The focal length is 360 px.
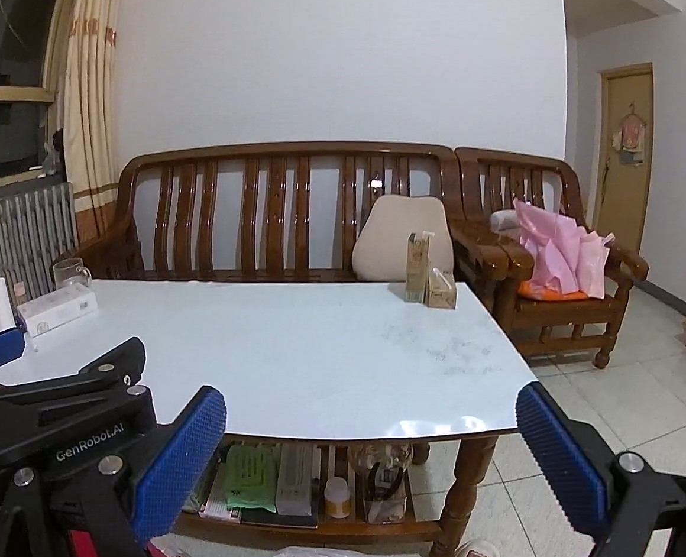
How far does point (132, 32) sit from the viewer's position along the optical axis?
1.372 m

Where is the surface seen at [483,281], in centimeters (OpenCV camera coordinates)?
(45.5, 0.9, 112.4)

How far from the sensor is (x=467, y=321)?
62.9cm

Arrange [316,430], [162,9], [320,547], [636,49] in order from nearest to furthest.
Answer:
[316,430]
[320,547]
[162,9]
[636,49]

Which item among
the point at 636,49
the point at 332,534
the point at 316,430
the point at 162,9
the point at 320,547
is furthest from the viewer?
the point at 636,49

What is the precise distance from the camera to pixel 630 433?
0.871 m

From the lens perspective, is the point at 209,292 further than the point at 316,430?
Yes

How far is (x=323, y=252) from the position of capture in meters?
1.709

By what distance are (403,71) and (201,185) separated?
110.1 centimetres

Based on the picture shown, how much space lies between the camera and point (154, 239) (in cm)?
166.3

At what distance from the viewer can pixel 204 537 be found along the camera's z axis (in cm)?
66.3

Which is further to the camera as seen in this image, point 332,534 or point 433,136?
point 433,136

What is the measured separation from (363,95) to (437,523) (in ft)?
5.401

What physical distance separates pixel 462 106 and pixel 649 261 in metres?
2.054

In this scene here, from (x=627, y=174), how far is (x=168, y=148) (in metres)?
3.438

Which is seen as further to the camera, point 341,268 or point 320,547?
point 341,268

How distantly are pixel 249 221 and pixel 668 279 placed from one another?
2.853 meters

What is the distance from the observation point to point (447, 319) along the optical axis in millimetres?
636

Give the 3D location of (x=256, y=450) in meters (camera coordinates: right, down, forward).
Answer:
(-0.185, 0.355, 0.683)

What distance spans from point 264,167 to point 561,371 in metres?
1.596

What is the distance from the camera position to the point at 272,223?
5.220ft

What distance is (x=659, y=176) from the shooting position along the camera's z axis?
76.34 inches

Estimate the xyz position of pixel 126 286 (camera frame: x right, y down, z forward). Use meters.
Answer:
(-0.543, 0.017, 0.797)
